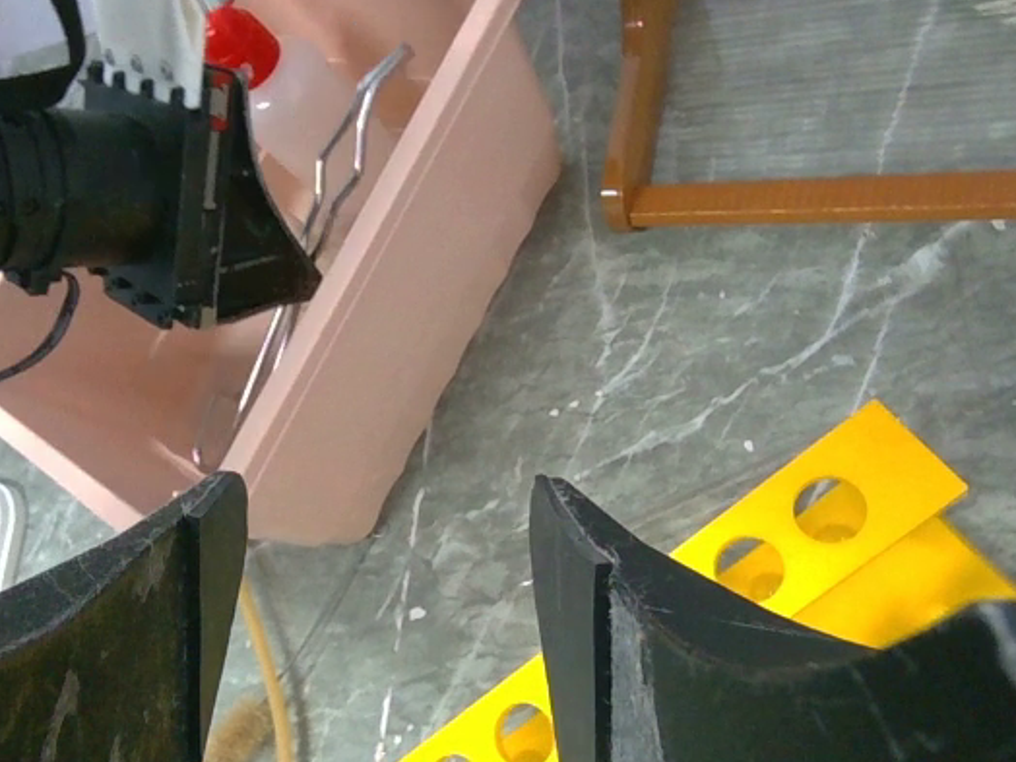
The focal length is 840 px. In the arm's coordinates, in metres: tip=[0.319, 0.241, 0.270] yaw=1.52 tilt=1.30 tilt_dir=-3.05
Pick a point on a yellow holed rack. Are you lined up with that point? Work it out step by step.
Yellow holed rack: pixel (834, 543)
Going straight down, the gripper lands at: (684, 641)
Gap right in the picture ≈ 0.067 m
Gap up in the picture ≈ 0.017 m
Picture right, in the arm's axes = (cos(yaw), sin(yaw)) = (cos(1.52), sin(1.52)) = (0.051, 0.999)
Picture up, in the arm's axes = (-sin(yaw), cos(yaw)) = (-0.999, 0.051)
Move = gap right × picture right + gap up × picture up = 0.067 × (0.051, 0.999) + 0.017 × (-0.999, 0.051) = (-0.014, 0.068) m
Target = tip + move = (0.319, 0.241) + (-0.014, 0.068) = (0.305, 0.309) m
Length of the move = √((-0.014)² + 0.068²) = 0.069 m
Lined up (within 0.02 m)? 0.069 ≥ 0.02, so no
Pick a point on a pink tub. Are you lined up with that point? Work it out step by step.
Pink tub: pixel (121, 369)
Going straight down, the gripper lands at: (684, 641)
Gap right in the picture ≈ -0.293 m
Gap up in the picture ≈ 0.162 m
Picture right, in the arm's axes = (cos(yaw), sin(yaw)) = (cos(1.52), sin(1.52)) = (0.051, 0.999)
Picture up, in the arm's axes = (-sin(yaw), cos(yaw)) = (-0.999, 0.051)
Move = gap right × picture right + gap up × picture up = -0.293 × (0.051, 0.999) + 0.162 × (-0.999, 0.051) = (-0.177, -0.284) m
Target = tip + move = (0.319, 0.241) + (-0.177, -0.284) = (0.142, -0.043) m
Length of the move = √((-0.177)² + (-0.284)²) = 0.335 m
Lined up (within 0.02 m)? 0.335 ≥ 0.02, so no
